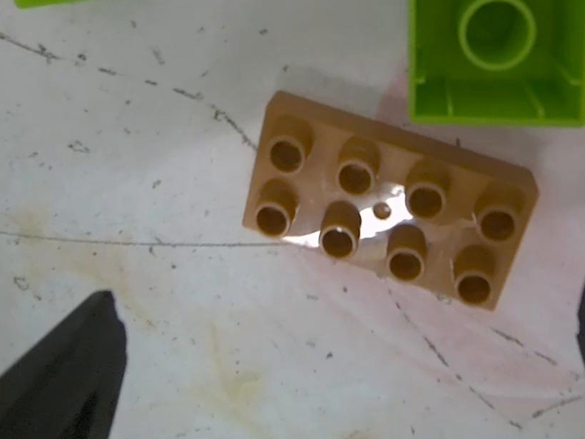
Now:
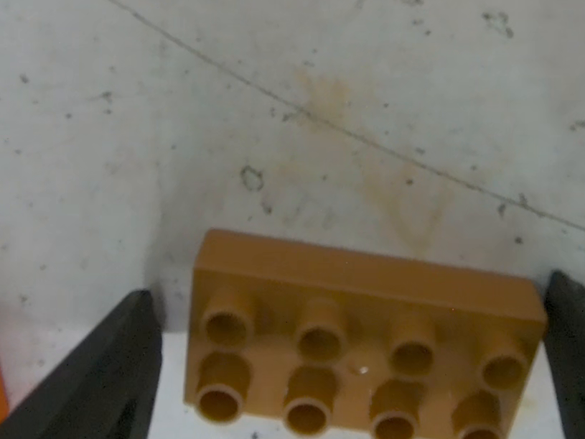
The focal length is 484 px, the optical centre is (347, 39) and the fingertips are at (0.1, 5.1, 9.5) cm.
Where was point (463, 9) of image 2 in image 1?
[58, 147]
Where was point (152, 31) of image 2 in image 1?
out of view
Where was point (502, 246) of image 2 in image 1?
[167, 273]
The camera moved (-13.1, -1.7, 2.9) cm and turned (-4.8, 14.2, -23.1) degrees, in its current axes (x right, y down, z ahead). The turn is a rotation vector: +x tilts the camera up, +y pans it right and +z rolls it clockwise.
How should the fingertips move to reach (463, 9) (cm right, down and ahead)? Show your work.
Match in image 1: (58, 147)
Lens distortion: small
With the camera's turn undone = (58, 147) rotated by (4.8, -14.2, 23.1) degrees = (-149, -50)
Shift in x = -149 - 463 = -612 px
Pixels from centre = -149 - 347 = -496 px
Depth = (focal length * move right - pixels from centre * move ahead) / shift = (484 * (-13.1) - (-496) * 2.9) / (-612) = (-6340.4 - (-1438.4)) / (-612) = -4902 / (-612) = 8.0 cm
Right of the camera = (x - centre x) * depth / focal length = (463 - 347) * 8.0 / 484 = 1.9 cm
Down from the camera = (y - centre y) * depth / focal length = (9 - 39) * 8.0 / 484 = -0.5 cm
Offset = (right, down, depth) - fingertips = (1.9, -0.5, 8.0) - (0.1, 5.1, 9.5) = (1.8, -5.6, -1.5) cm
Between the fingers? no
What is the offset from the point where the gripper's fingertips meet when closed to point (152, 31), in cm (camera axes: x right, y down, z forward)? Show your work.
Match in image 1: out of view, so can't triangulate
Estimated depth ~ 8.2 cm
Right of the camera = (x - centre x) * depth / focal length = (152 - 347) * 8.2 / 484 = -3.3 cm
Down from the camera = (y - centre y) * depth / focal length = (31 - 39) * 8.2 / 484 = -0.1 cm
Offset = (right, down, depth) - fingertips = (-3.3, -0.1, 8.2) - (0.1, 5.1, 9.5) = (-3.4, -5.2, -1.3) cm
Between the fingers? no
